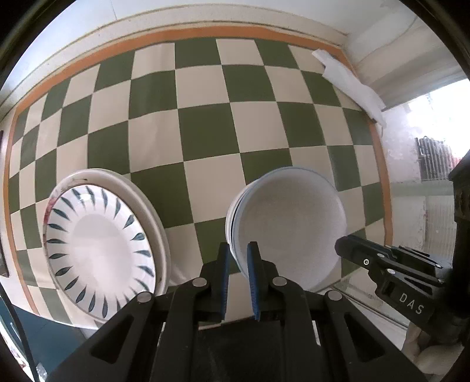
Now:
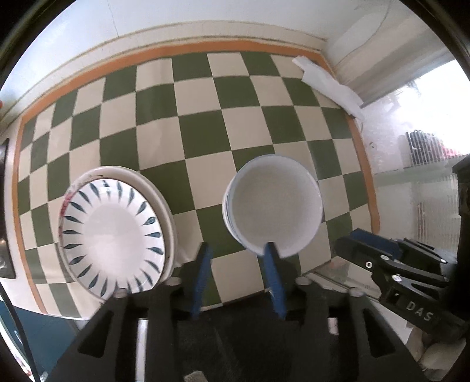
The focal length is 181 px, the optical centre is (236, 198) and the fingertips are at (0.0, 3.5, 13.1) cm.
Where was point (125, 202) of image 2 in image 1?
[111, 213]
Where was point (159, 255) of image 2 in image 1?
[148, 275]
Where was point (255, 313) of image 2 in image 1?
[253, 333]
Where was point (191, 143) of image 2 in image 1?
[191, 143]
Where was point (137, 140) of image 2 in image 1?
[128, 137]
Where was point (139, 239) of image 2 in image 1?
[127, 255]
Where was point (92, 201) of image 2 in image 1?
[76, 209]
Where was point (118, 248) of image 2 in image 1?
[106, 262]
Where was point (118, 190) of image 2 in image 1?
[103, 199]
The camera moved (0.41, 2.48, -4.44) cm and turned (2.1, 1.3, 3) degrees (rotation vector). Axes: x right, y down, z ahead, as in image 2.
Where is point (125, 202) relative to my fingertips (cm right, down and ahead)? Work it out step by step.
In image 1: (111, 213)
Lens distortion: too large to triangulate
Depth by eye ≈ 21.4 cm
Right of the camera ≈ -15.2 cm
Down from the camera ≈ 0.5 cm
From the fingertips = (right, down, depth) - fingertips = (-15.2, 0.5, 21.4) - (0.0, 3.5, 13.1) = (-15.2, -3.0, 8.3) cm
Would the fingertips close on that exact spot? no
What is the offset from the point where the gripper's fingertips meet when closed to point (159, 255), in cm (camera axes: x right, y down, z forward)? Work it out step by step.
In image 1: (148, 275)
Lens distortion: too large to triangulate
Depth by eye ≈ 21.3 cm
Right of the camera ≈ -10.2 cm
Down from the camera ≈ 7.5 cm
From the fingertips = (right, down, depth) - fingertips = (-10.2, 7.5, 21.3) - (0.0, 3.5, 13.1) = (-10.2, 4.0, 8.2) cm
Would the fingertips close on that exact spot? no
